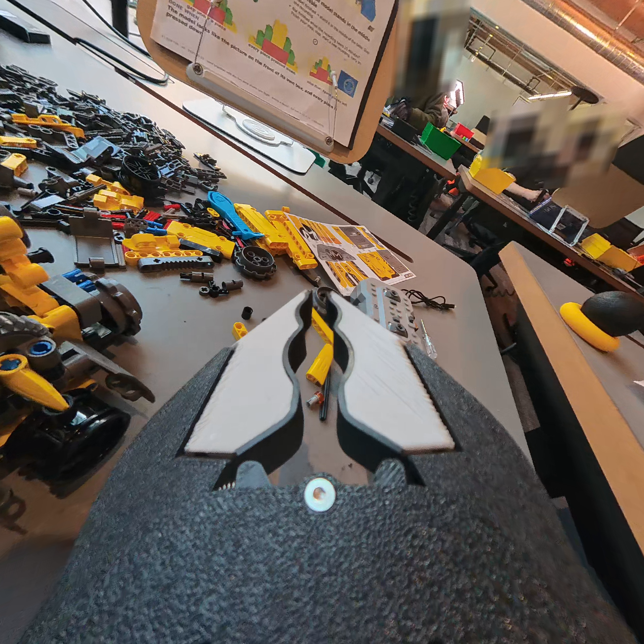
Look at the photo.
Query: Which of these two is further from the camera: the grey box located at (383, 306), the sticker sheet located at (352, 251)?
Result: sticker sheet
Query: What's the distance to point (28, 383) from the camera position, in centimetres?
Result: 8.4
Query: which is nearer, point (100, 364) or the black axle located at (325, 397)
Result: point (100, 364)
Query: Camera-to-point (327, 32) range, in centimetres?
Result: 38.6
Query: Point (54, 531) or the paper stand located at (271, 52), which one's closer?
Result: point (54, 531)
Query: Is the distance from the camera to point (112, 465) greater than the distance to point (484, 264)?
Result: no
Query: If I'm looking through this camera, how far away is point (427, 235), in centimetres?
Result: 189.0
